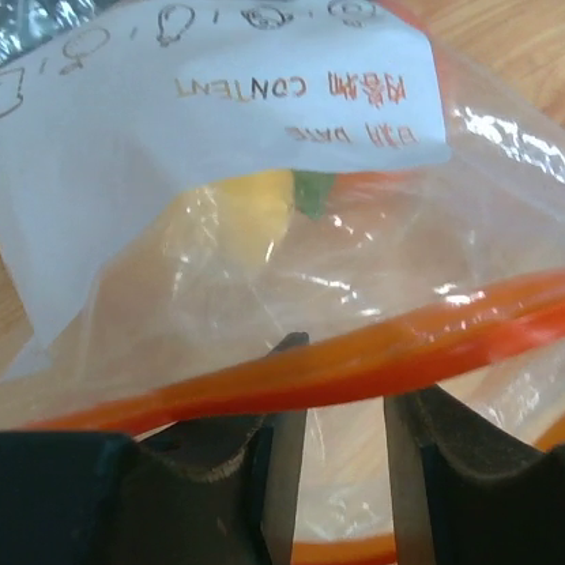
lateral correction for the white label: left
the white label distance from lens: 9.1 centimetres
